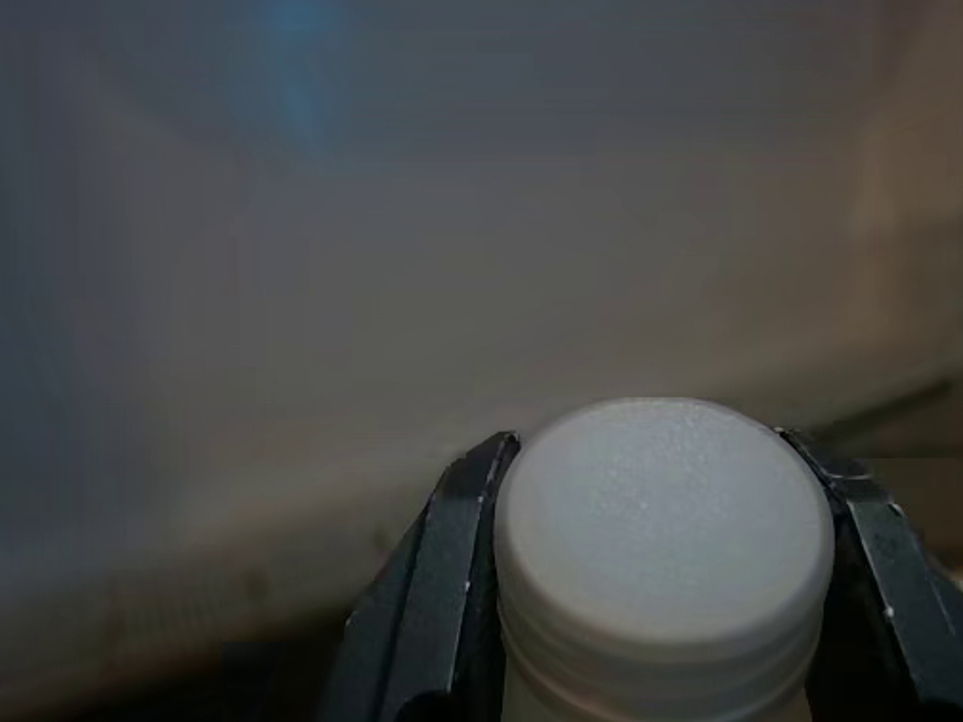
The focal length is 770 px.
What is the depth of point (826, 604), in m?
0.08
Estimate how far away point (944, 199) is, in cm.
35.5
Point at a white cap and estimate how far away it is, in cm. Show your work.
Position in the image: (663, 522)
Endpoints: (499, 583), (828, 583)
Apparent size = 828 - 499 = 329 px
Real size: about 3.2 cm
Distance from the camera = focal length * real size / apparent size = 770 * 3.2 / 329 = 7.5 cm
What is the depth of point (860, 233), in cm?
34.7
